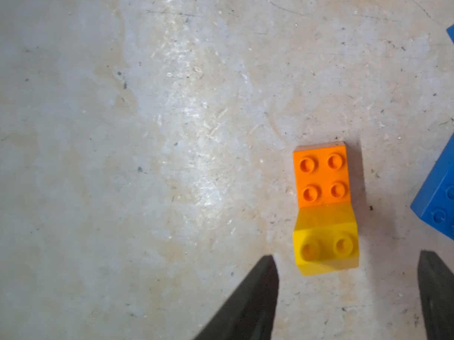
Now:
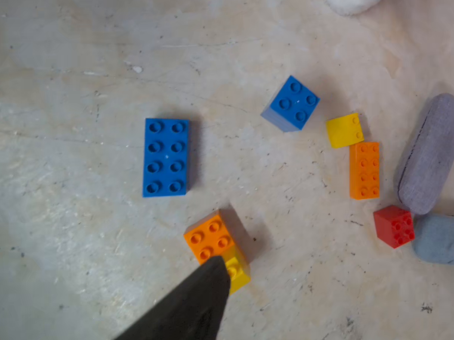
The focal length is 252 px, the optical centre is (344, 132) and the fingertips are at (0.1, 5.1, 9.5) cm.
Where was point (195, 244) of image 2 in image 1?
[302, 172]
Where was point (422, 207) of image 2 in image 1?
out of view
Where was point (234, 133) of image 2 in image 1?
[402, 41]
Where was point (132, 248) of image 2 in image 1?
[230, 140]
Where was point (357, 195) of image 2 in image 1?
out of view
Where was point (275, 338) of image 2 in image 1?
out of view
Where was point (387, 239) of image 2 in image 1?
out of view
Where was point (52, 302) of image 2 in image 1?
[134, 158]
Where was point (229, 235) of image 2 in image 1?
[348, 184]
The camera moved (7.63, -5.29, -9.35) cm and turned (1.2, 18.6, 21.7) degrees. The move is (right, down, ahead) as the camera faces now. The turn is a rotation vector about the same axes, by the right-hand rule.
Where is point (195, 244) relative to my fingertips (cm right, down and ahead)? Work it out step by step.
In image 1: (302, 172)
Lens distortion: small
Without the rotation = (302, 172) rotated by (-1.2, -18.6, -21.7) degrees = (233, 212)
Parallax in x = 233 − 195 = 38 px
Pixels from centre = 233 − 344 = -111 px
Depth = (focal length × move right − pixels from centre × move ahead) ÷ parallax = (252 × 7.63 − (-111) × (-9.35)) ÷ 38 = (1922.76 − 1037.85) ÷ 38 = 884.91 ÷ 38 = 23.3 cm
Right of the camera ≈ -14.0 cm
Down from the camera ≈ 9.7 cm
Offset = (right, down, depth) − fingertips = (-14.0, 9.7, 23.3) − (0.1, 5.1, 9.5) = (-14.1, 4.6, 13.8) cm
Would the fingertips close on that exact spot? no
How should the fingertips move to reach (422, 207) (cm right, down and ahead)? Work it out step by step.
In image 1: out of view, so can't triangulate
Estimated depth ≈ 31.8 cm
Right of the camera ≈ 9.7 cm
Down from the camera ≈ 8.9 cm
Offset = (right, down, depth) − fingertips = (9.7, 8.9, 31.8) − (0.1, 5.1, 9.5) = (9.6, 3.8, 22.3) cm
Would the fingertips close on that exact spot? no
